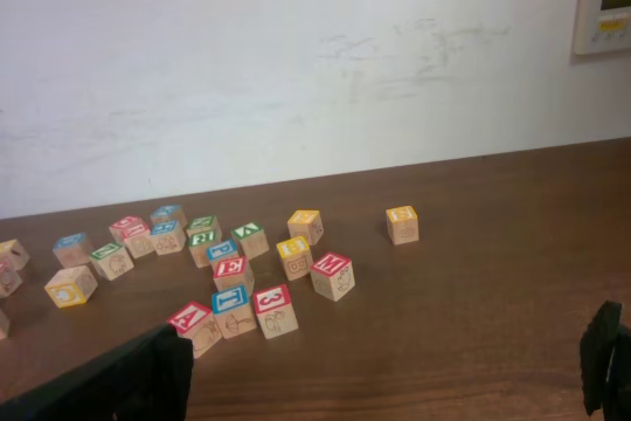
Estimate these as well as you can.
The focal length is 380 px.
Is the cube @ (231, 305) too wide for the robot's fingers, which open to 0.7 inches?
yes
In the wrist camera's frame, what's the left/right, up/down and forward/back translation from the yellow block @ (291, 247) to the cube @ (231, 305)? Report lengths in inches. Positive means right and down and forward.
[-1.5, 1.7, -2.7]
